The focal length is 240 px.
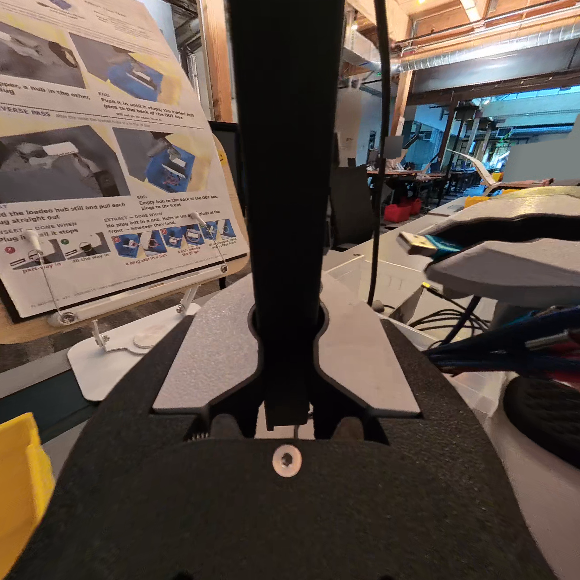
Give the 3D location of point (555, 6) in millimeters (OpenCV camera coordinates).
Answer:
(3844, -4102, 3521)

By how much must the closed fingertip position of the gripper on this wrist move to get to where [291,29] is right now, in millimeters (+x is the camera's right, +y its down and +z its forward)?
(1, -38, -101)

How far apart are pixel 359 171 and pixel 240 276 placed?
1355 millimetres

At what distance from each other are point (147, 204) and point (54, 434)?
0.976 ft

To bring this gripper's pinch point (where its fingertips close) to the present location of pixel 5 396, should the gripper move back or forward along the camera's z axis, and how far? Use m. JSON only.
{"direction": "forward", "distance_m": 0.184}

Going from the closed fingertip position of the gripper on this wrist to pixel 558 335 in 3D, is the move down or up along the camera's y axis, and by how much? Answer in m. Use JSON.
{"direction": "down", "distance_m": 0.026}

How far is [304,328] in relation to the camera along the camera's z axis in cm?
8.4

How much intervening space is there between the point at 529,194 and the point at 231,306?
6.34 inches

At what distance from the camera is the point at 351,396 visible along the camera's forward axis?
6.5 centimetres

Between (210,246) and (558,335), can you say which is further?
(210,246)

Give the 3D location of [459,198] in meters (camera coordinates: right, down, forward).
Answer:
(1.624, -0.875, 2.338)

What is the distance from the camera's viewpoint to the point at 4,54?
0.243 metres

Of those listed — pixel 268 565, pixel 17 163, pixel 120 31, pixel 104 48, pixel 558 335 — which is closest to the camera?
pixel 268 565

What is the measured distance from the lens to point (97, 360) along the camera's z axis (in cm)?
38.4

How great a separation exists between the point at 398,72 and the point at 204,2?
449.0cm

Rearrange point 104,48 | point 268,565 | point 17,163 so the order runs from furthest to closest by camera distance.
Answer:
point 104,48, point 17,163, point 268,565

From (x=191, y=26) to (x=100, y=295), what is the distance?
4.511 metres

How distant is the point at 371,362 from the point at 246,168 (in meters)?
0.065

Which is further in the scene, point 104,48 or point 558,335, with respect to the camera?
point 104,48

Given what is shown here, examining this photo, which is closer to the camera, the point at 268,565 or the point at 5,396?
the point at 268,565

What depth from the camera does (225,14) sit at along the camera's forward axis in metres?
2.284

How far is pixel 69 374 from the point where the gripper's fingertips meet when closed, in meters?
0.418

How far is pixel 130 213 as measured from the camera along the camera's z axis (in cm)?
30.7

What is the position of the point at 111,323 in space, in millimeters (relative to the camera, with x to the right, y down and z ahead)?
(-1228, 234, 1673)

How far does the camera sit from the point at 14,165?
239mm

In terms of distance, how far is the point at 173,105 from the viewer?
1.147ft

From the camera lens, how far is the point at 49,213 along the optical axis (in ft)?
0.839
